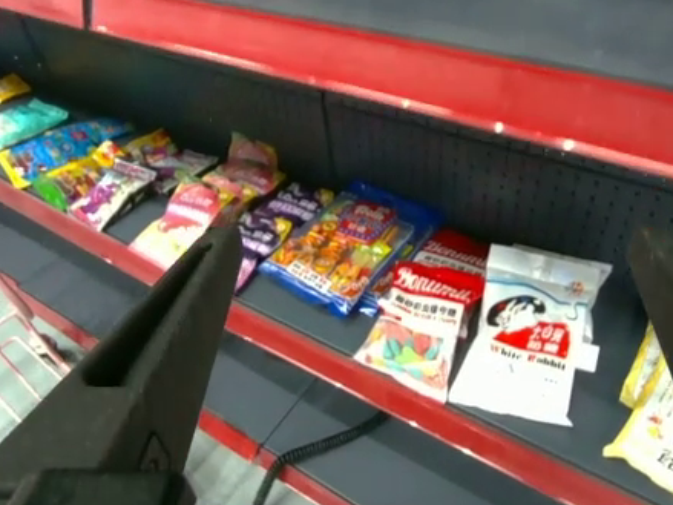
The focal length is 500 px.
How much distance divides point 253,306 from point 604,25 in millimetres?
556

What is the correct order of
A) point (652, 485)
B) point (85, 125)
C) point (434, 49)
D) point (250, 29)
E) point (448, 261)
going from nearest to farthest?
point (434, 49)
point (250, 29)
point (652, 485)
point (448, 261)
point (85, 125)

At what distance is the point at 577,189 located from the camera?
0.64 meters

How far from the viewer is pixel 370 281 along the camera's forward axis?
706 millimetres

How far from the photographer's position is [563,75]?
10.53 inches

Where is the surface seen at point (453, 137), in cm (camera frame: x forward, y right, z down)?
(70.2, 16.7, -16.1)

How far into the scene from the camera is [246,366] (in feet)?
3.77

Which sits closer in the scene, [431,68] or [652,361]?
[431,68]

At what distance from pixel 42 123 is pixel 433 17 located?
107.4cm

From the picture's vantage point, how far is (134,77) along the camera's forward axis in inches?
42.49

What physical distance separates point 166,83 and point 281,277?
1.723 feet

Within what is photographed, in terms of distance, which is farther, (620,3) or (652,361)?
(652,361)

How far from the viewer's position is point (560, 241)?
0.71 m

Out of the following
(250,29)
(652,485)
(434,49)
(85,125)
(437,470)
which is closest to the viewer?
(434,49)

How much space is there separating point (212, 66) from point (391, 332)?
1.881 ft

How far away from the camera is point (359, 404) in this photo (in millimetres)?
1044

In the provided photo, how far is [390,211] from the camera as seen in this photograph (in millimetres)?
795

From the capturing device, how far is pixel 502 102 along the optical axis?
0.29 m

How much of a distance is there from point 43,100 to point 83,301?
0.49 meters

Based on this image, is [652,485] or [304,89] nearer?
[652,485]

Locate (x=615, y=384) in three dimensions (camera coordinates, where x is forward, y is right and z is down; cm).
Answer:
(57.4, 33.8, 16.0)

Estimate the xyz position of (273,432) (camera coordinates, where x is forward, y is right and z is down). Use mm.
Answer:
(1034, -120, 362)

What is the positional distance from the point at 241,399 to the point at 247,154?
0.51 metres
